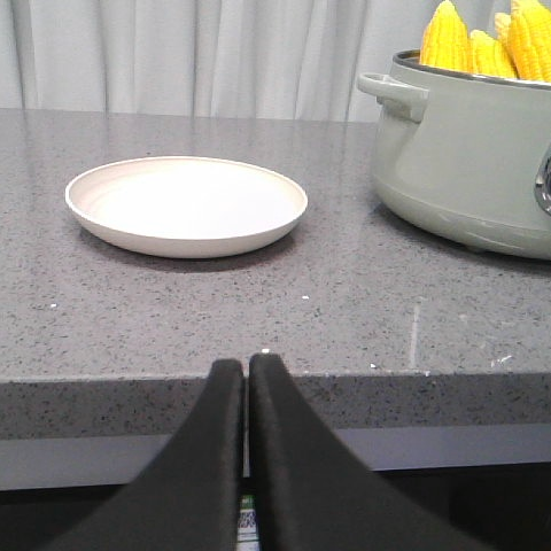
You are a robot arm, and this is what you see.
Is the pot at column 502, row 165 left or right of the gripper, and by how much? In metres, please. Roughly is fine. right by 0.19
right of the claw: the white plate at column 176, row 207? No
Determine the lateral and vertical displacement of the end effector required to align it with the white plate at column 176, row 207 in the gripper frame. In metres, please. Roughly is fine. left by 0.05 / down by 0.07
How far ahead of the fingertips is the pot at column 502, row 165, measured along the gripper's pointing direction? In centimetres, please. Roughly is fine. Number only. 29
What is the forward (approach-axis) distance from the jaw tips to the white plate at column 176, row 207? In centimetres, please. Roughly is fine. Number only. 37
